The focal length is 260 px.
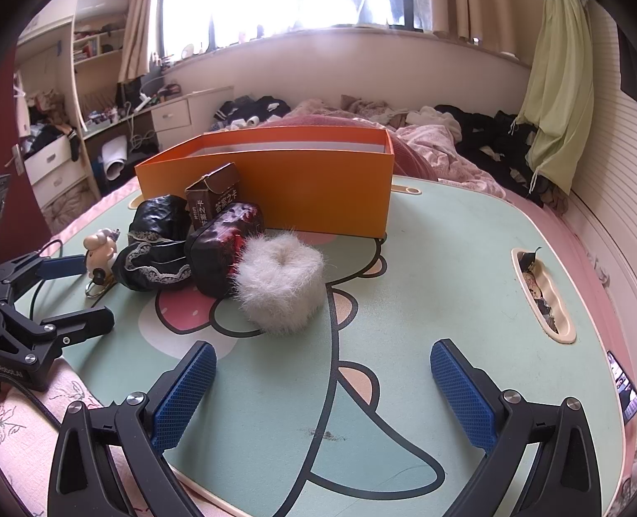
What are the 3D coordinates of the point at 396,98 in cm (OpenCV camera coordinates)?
(39.7, -83.6, 109.1)

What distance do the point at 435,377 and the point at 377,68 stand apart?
141.6 centimetres

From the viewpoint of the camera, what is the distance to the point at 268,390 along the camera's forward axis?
10.0cm

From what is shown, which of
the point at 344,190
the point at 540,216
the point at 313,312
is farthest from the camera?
the point at 540,216

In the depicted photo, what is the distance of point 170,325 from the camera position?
12.8 cm

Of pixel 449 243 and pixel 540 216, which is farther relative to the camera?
pixel 540 216

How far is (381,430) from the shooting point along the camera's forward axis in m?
0.083

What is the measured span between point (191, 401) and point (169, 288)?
0.310 feet

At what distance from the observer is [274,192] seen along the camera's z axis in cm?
18.1

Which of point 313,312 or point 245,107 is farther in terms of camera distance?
point 245,107

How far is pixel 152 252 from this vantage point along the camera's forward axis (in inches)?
5.58

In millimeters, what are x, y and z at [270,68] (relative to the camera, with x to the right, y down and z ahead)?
(-292, -1140, 1200)

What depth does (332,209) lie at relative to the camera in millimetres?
183

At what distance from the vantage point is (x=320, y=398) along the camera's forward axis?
3.82 inches

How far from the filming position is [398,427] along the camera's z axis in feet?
0.274

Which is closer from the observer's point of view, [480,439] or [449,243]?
[480,439]

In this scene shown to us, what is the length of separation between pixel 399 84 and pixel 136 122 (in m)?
1.788

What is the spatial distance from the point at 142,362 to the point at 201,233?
0.264 feet

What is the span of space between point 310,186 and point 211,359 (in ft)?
0.418

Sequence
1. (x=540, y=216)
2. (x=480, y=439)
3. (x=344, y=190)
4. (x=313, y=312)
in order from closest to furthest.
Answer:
(x=480, y=439)
(x=313, y=312)
(x=344, y=190)
(x=540, y=216)

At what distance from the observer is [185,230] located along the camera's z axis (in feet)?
0.554

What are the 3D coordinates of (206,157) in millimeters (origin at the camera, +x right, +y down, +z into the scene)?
(-86, -78, 172)

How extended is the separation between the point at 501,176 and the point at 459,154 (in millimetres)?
207
